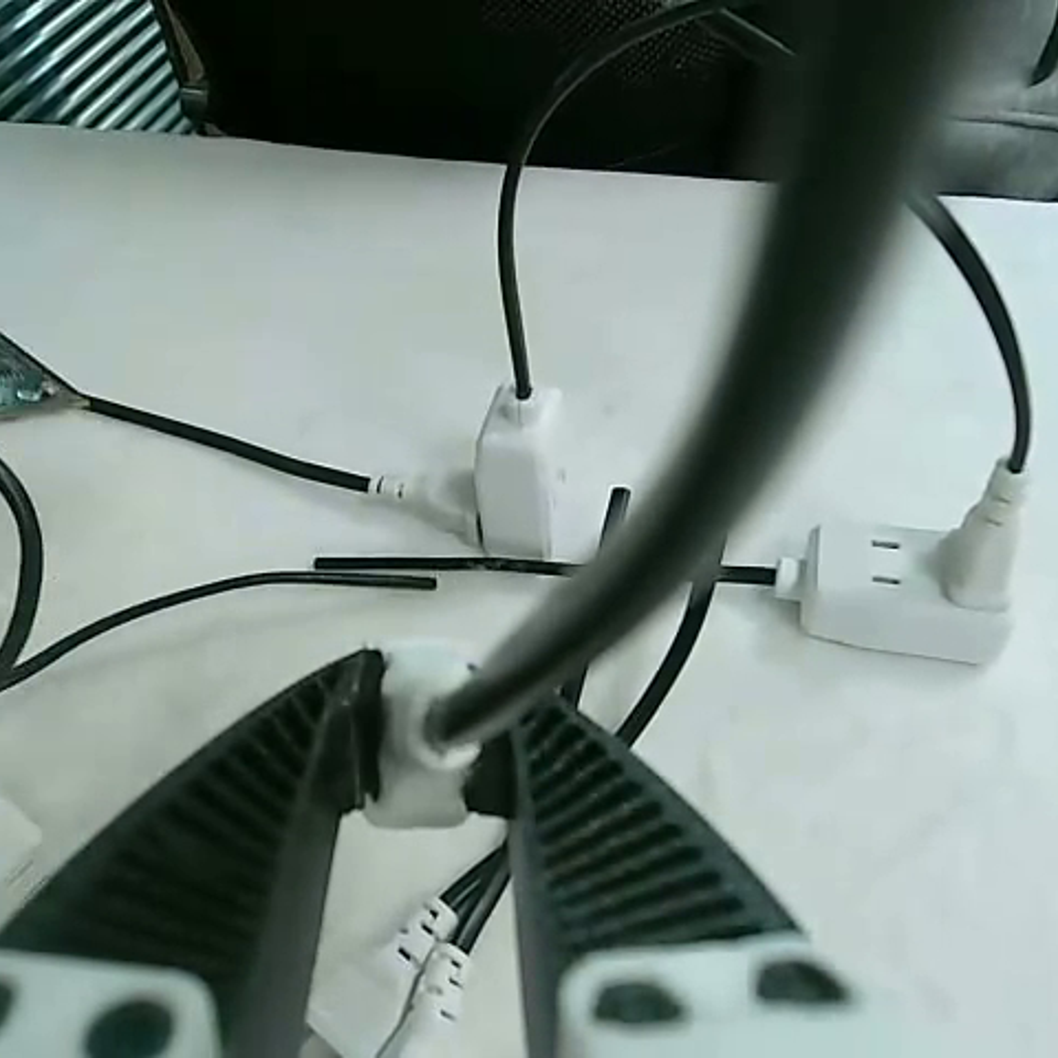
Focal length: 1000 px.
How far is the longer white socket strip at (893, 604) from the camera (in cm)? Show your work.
Physical span ≈ 3.2 cm
Edges: (887, 650), (904, 530)
Apparent span = √((904 − 887)² + (650 − 530)²) = 121 px
Distance = focal length × physical span / apparent span = 1000 × 3.2 / 121 = 26.4 cm
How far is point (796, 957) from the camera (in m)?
0.080
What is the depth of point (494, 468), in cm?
26.5
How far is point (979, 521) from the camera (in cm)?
23.3
